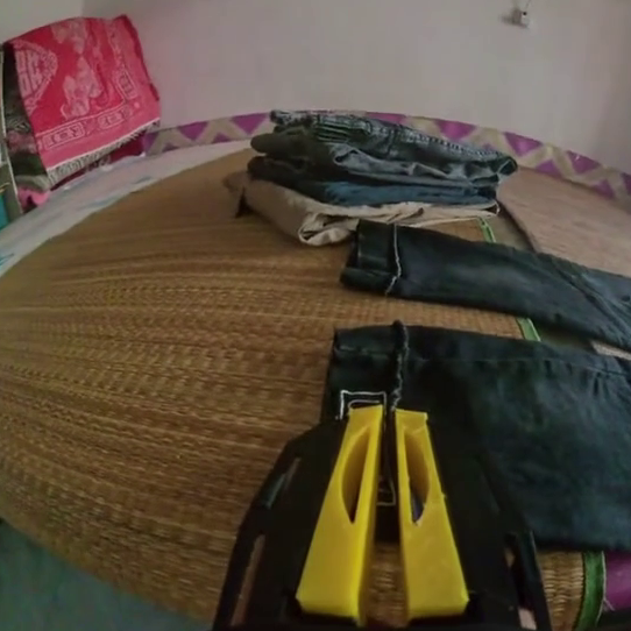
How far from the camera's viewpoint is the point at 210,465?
0.178m

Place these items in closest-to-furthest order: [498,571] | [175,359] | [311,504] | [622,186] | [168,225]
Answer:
[498,571] → [311,504] → [175,359] → [168,225] → [622,186]

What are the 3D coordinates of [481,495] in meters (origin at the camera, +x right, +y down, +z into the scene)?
(0.042, 0.045, 0.069)

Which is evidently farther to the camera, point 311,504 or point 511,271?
point 511,271

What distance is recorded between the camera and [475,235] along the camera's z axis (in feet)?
1.653

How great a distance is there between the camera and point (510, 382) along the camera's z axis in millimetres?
204

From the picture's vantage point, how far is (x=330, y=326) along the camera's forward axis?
0.939 ft

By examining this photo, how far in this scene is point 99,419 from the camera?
214mm

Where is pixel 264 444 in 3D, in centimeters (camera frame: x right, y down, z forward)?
(-3.2, 7.4, 18.8)

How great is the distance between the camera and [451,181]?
48.1cm

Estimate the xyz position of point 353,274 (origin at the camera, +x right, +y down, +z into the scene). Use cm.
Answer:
(3.7, -4.2, 34.0)

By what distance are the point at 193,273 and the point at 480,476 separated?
383 mm

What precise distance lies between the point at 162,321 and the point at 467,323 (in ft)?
0.940

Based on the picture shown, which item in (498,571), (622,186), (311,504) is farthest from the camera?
(622,186)

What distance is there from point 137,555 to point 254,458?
0.292 ft

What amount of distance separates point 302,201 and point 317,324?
19.5cm

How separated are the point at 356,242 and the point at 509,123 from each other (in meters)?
1.764

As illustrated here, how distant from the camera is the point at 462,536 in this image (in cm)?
5.8

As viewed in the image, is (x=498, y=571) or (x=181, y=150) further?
(x=181, y=150)

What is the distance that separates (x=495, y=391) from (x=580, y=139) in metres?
2.103

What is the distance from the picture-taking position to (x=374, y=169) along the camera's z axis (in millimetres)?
430

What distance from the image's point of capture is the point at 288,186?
18.21 inches

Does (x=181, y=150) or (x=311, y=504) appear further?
(x=181, y=150)
